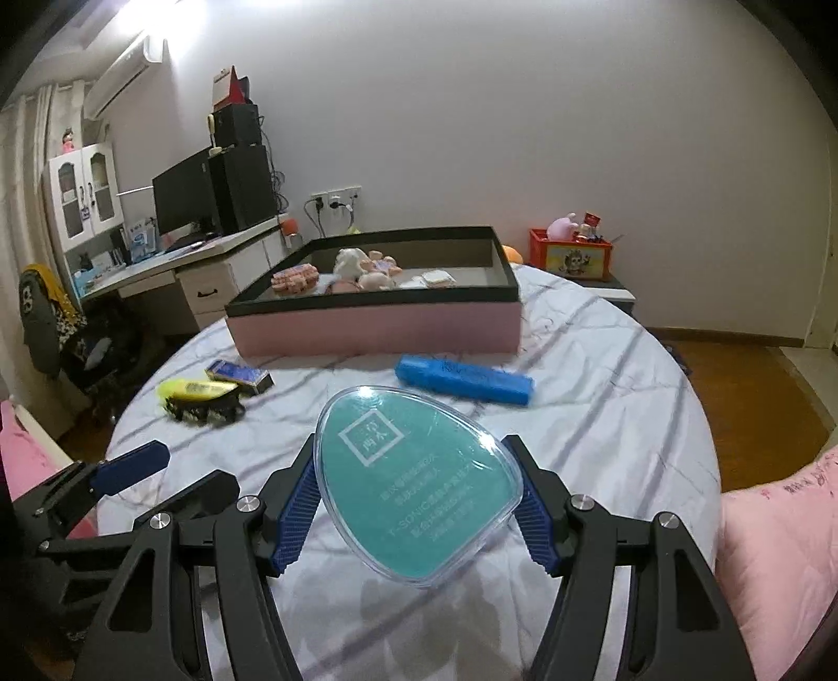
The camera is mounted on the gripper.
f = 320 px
Question: Along its longest axis, how long is the blue highlighter pen at (472,381)?
Answer: My estimate is 10.2 centimetres.

Question: Is the breadth of the blue highlighter pen at (472,381) smaller than 6 centimetres? (yes/no)
Answer: Yes

Question: Identify the one closer to the camera: the blue highlighter pen at (472,381) or the pink box at (475,315).
Answer: Going with the blue highlighter pen.

